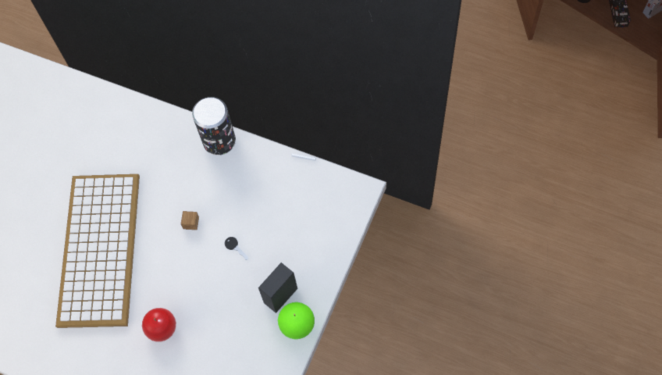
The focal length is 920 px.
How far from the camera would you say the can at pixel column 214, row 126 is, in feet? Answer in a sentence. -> The distance between the camera and the can at pixel column 214, row 126 comes out to 5.6 ft.
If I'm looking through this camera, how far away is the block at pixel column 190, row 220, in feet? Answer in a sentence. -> From the look of it, the block at pixel column 190, row 220 is 5.7 ft from the camera.
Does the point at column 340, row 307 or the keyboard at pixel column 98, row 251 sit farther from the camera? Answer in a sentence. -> Measured from the camera, the farther of the point at column 340, row 307 and the keyboard at pixel column 98, row 251 is the point at column 340, row 307.
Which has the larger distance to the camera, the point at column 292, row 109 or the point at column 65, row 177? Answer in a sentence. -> As for the point at column 292, row 109 and the point at column 65, row 177, the farther away is the point at column 292, row 109.
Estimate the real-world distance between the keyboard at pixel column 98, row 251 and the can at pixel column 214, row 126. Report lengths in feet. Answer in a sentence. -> The Euclidean distance from the keyboard at pixel column 98, row 251 to the can at pixel column 214, row 126 measures 1.1 ft.
